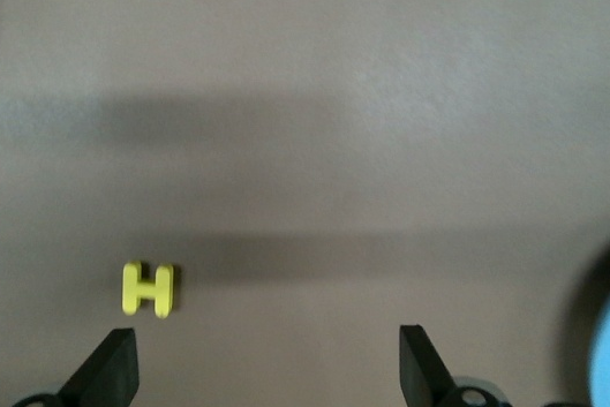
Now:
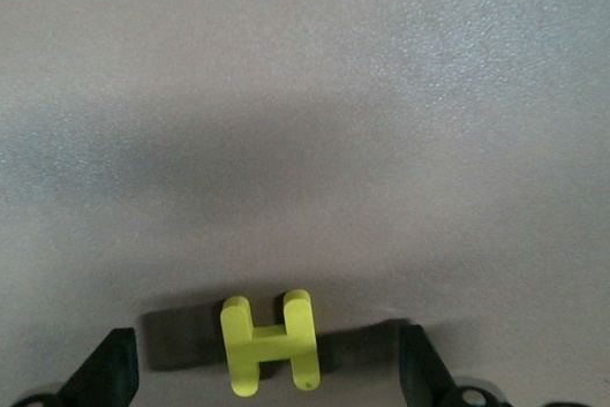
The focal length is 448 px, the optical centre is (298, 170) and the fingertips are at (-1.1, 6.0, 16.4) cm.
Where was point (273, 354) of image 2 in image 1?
[147, 294]
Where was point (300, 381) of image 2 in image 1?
[158, 310]
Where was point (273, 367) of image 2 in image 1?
[147, 302]
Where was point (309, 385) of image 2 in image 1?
[162, 314]
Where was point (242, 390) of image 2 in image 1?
[128, 311]
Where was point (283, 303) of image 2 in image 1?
[156, 269]
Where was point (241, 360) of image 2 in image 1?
[129, 294]
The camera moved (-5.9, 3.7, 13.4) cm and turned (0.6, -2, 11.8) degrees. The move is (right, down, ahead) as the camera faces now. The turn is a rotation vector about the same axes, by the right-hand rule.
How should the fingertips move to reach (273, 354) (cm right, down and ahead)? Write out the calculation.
Same point in image 1: (147, 294)
Lens distortion: small
Corrected for the turn = (147, 294) rotated by (-0.6, 2, -11.8) degrees = (192, 324)
Disparity in x = 192 - 273 = -81 px
Pixels from centre = 192 - 298 = -106 px
Depth = (focal length * move right - pixels from centre * move ahead) / disparity = (448 * (-5.9) - (-106) * 13.4) / (-81) = (-2643.2 - (-1420.4)) / (-81) = -1222.8 / (-81) = 15.1 cm
Right of the camera = (x - centre x) * depth / focal length = (273 - 298) * 15.1 / 448 = -0.8 cm
Down from the camera = (y - centre y) * depth / focal length = (354 - 170) * 15.1 / 448 = 6.2 cm
Offset = (right, down, depth) - fingertips = (-0.8, 6.2, 15.1) - (-1.1, 6.0, 16.4) = (0.3, 0.2, -1.3) cm
Between the fingers? yes
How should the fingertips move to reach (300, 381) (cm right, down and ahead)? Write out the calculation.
Same point in image 1: (158, 310)
Lens distortion: small
Corrected for the turn = (158, 310) rotated by (-0.6, 2, -11.8) degrees = (206, 338)
Disparity in x = 206 - 300 = -94 px
Pixels from centre = 206 - 298 = -92 px
Depth = (focal length * move right - pixels from centre * move ahead) / disparity = (448 * (-5.9) - (-92) * 13.4) / (-94) = (-2643.2 - (-1232.8)) / (-94) = -1410.4 / (-94) = 15.0 cm
Right of the camera = (x - centre x) * depth / focal length = (300 - 298) * 15.0 / 448 = 0.1 cm
Down from the camera = (y - centre y) * depth / focal length = (381 - 170) * 15.0 / 448 = 7.1 cm
Offset = (right, down, depth) - fingertips = (0.1, 7.1, 15.0) - (-1.1, 6.0, 16.4) = (1.2, 1.1, -1.4) cm
Between the fingers? yes
